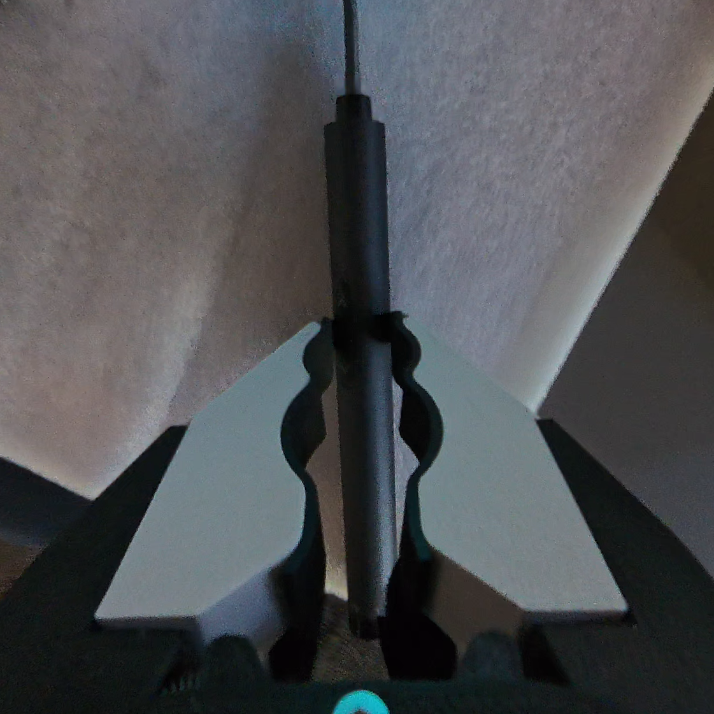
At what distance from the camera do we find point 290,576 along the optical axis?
69mm

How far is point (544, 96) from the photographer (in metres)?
0.145

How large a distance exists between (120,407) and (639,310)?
0.167 m

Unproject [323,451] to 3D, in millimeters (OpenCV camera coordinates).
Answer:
(-11, 31, 166)

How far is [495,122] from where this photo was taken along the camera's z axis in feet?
0.483

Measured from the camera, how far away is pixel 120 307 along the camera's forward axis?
160mm

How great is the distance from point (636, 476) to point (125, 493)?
0.157m

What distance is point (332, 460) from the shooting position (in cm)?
16.7

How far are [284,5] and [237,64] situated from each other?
0.020 m

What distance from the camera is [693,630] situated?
0.060 metres

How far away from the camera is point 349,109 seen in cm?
13.2

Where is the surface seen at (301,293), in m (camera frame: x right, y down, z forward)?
(-0.017, -0.019, 0.157)

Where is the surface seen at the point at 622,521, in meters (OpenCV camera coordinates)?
(0.039, 0.024, 0.074)

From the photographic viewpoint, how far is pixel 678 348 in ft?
0.525

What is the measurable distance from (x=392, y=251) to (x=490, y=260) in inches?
1.16

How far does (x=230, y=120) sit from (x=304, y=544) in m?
0.125

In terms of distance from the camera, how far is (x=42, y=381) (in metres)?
0.165
